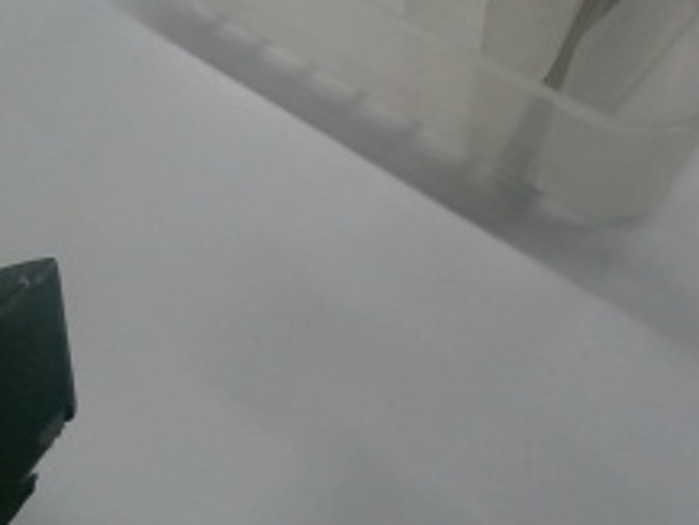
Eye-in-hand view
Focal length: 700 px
Looking through the camera, the point at (4, 198) is about 9.5 inches away.
The depth at the point at (46, 88) is 10.6 inches.
Between the point at (220, 243) and the point at (143, 484), the distance is 3.0 inches.
The direct distance between the point at (46, 88) and the point at (275, 188) works out to 4.2 inches.
The estimated depth of the point at (220, 243) from the camera is 8.9 inches.
The Euclidean distance from the point at (365, 156) to the point at (462, 191) measures 1.4 inches.
